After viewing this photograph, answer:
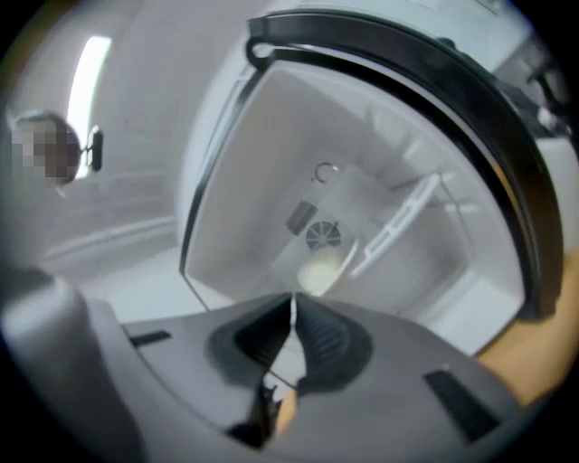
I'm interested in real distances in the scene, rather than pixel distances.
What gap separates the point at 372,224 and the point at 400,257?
95mm

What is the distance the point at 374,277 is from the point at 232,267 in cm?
32.6

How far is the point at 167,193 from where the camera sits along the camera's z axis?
1371 mm

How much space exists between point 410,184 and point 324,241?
19.9 centimetres

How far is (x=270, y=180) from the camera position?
22.6cm

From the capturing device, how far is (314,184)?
0.961 ft

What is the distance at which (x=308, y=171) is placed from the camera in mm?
291

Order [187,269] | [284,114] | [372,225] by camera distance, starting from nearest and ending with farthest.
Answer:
[284,114] → [187,269] → [372,225]

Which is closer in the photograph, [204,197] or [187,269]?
[204,197]

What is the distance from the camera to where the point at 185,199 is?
127.9 centimetres

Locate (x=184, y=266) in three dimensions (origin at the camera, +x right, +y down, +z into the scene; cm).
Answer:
(-20.7, 7.2, 21.7)

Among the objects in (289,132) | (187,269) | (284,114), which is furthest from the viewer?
(187,269)

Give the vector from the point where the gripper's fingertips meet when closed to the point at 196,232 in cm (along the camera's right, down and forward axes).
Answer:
(-13.0, -4.7, 6.7)

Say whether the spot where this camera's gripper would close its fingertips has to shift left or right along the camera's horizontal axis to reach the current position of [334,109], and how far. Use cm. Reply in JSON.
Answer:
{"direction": "right", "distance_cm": 5.1}

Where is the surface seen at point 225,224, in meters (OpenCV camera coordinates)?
(-0.109, -0.007, 0.212)

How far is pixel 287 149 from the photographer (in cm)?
20.1

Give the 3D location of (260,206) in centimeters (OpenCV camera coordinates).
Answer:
(-6.2, -4.4, 26.1)

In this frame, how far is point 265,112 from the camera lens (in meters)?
0.125

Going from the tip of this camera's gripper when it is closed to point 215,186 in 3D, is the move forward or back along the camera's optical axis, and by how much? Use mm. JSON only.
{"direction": "forward", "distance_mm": 43}

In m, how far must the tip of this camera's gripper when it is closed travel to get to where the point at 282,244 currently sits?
0.246

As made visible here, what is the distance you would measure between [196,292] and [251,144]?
0.881 ft

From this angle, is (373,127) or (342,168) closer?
(373,127)

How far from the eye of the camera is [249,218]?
10.13 inches

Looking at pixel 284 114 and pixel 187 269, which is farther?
pixel 187 269

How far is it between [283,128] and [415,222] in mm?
292

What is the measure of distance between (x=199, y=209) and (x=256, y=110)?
0.139 meters

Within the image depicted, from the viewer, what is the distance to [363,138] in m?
0.131
